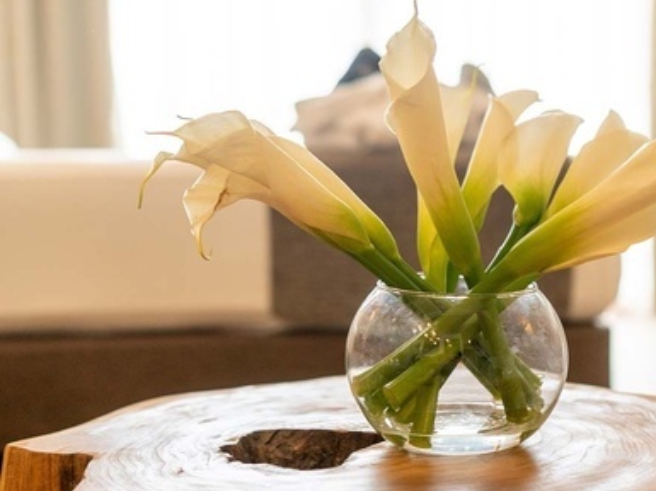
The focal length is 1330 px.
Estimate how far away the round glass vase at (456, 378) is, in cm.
110.5
